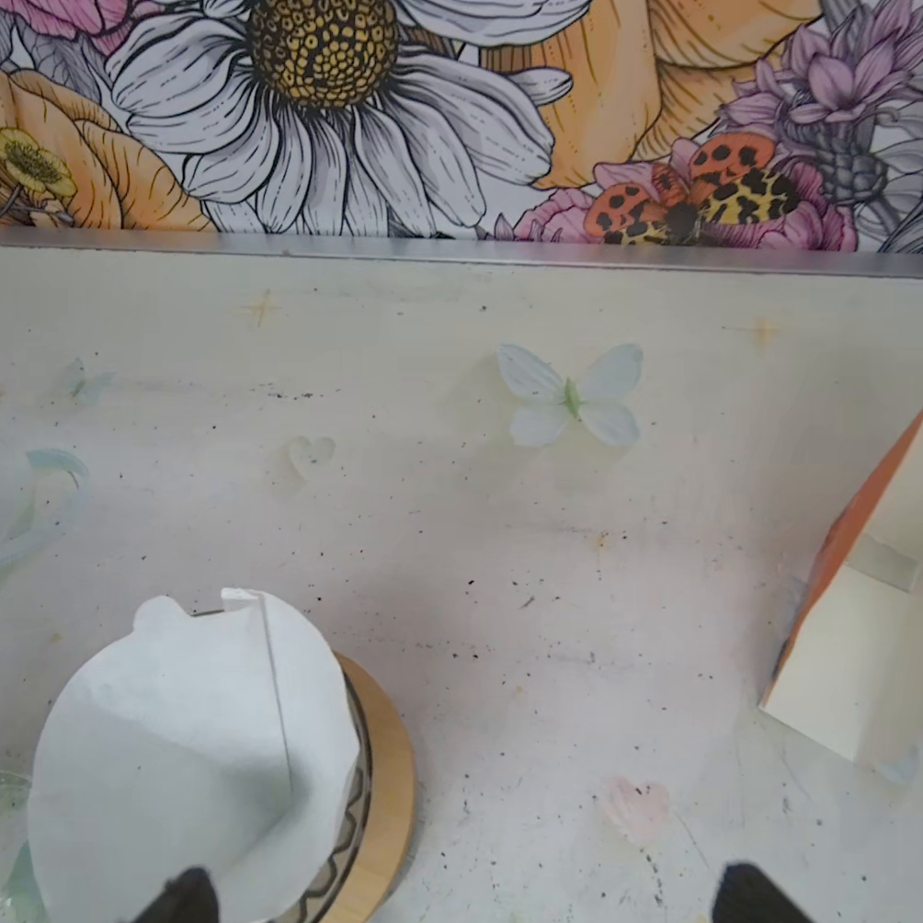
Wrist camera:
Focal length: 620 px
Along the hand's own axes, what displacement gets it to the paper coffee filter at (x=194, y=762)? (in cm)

left 10.4; down 9.0; forward 11.9

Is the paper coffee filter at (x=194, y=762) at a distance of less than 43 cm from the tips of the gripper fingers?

yes

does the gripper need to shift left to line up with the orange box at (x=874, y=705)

no

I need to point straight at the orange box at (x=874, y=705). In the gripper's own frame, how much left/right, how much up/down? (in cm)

right 21.0; down 12.2

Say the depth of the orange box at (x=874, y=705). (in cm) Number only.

31.5

